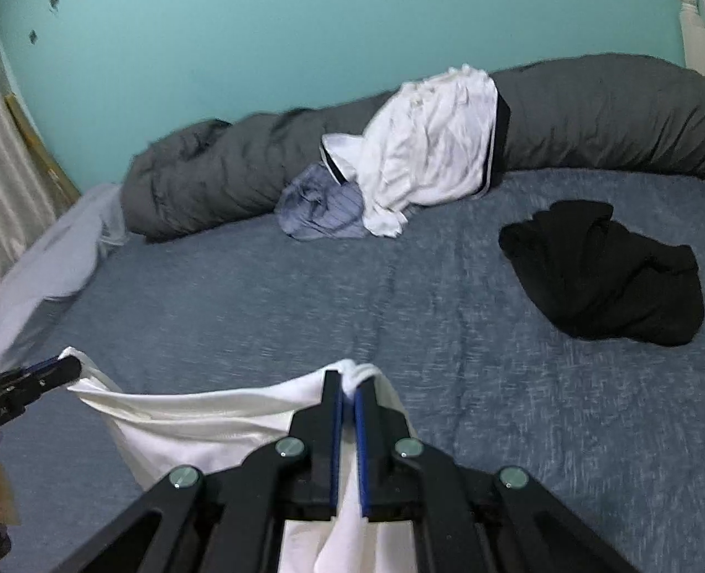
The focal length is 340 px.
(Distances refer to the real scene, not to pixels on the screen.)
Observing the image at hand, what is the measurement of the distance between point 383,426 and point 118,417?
0.180 m

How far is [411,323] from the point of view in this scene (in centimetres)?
42.2

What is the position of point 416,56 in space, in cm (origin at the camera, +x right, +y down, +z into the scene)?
(16.2, -57.6, 70.1)

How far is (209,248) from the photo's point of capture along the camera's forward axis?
73.6 centimetres

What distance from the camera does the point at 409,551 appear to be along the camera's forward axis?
111 mm

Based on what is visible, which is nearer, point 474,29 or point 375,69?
point 474,29

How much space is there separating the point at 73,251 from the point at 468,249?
1.211 meters

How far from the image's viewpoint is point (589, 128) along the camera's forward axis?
0.462 metres

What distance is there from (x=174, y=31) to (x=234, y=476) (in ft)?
3.832

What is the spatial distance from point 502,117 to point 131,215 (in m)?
0.924

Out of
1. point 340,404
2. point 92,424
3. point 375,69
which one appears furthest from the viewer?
point 375,69

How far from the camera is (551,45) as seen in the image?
565mm

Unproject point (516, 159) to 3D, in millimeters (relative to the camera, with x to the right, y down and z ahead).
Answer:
(300, -235, 544)

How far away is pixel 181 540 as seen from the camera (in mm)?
50

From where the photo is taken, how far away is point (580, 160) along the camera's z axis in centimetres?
50.1

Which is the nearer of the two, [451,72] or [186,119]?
[451,72]

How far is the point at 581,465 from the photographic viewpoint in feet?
0.745

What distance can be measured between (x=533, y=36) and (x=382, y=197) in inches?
23.41

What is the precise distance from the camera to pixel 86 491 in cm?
33.6

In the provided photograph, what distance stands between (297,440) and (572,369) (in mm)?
334

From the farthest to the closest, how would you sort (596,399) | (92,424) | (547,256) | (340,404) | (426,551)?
(92,424), (547,256), (596,399), (340,404), (426,551)

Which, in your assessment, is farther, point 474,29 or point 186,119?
point 186,119

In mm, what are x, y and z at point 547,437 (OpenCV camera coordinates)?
(186, 142, 263)
